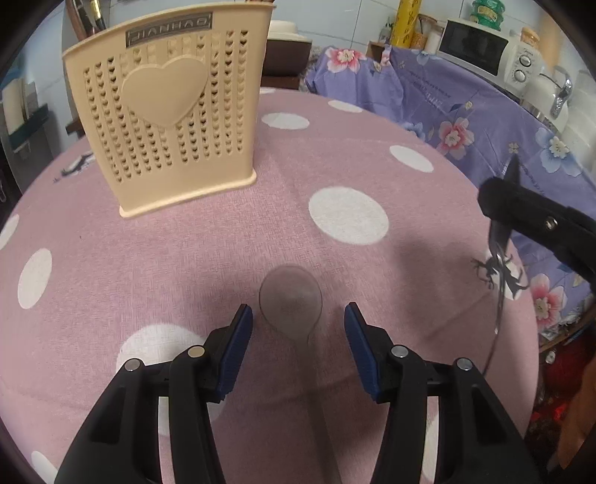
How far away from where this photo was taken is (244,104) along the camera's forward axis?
0.439 ft

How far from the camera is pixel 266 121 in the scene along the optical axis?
0.951 feet

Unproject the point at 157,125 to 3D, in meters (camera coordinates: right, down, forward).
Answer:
(-0.096, -0.084, 0.116)

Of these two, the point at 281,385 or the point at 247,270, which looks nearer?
the point at 281,385

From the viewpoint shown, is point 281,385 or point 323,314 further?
point 323,314

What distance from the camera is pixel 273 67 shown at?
1.628 feet

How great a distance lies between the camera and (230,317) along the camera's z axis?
125 millimetres

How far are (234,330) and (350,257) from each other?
0.10 m

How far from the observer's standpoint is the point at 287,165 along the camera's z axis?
223mm

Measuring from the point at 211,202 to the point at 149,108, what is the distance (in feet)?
0.31

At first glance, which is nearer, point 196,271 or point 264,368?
point 264,368

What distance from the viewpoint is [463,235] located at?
20.0cm

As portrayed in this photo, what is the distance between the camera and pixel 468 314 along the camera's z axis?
0.14m

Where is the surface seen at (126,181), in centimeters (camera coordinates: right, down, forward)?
(-13.5, -5.4, 13.5)

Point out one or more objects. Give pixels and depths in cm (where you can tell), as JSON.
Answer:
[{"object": "bench", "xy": [186, 260], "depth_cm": 14.3}, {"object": "clear plastic spoon", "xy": [291, 302]}]

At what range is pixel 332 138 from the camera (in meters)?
0.28

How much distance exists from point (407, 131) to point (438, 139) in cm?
39.5

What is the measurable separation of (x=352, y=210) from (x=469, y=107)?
0.70 m
